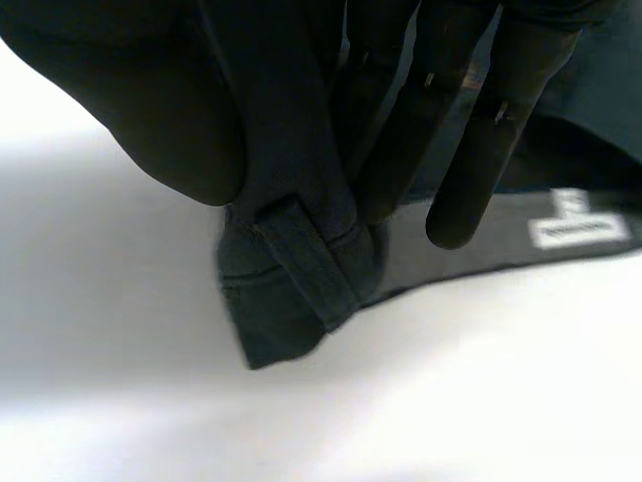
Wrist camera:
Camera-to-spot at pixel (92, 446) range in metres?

0.191 m

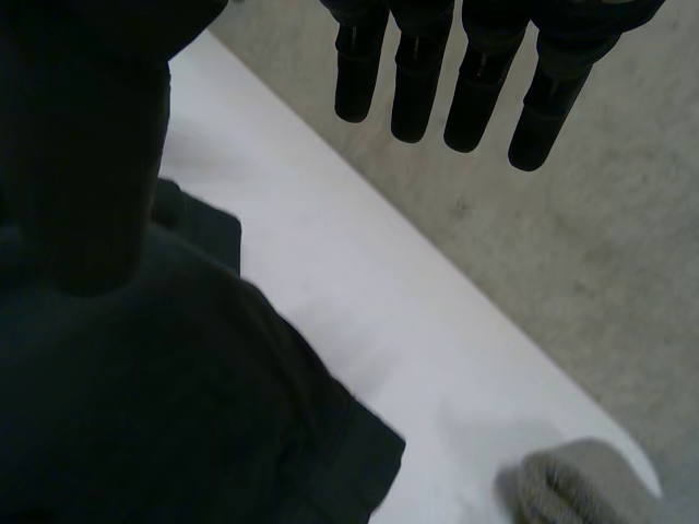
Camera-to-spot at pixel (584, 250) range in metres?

0.599 m

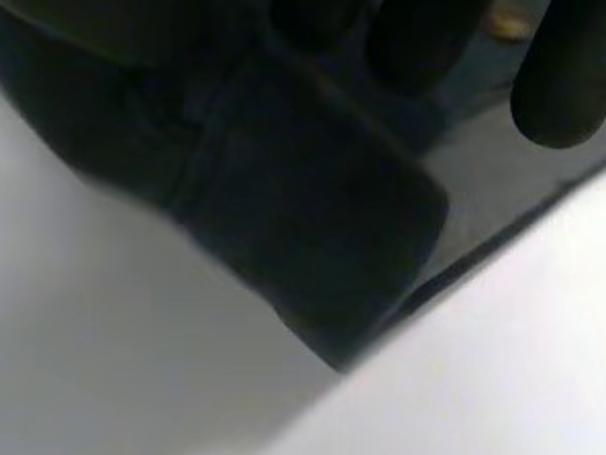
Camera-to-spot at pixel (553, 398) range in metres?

0.238 m

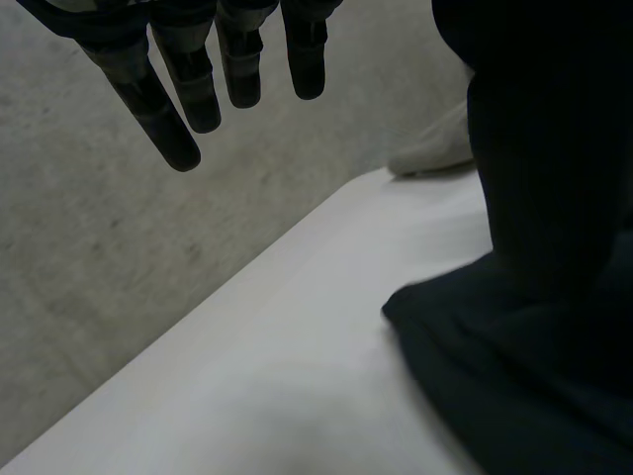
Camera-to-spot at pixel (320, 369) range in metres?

0.301 m

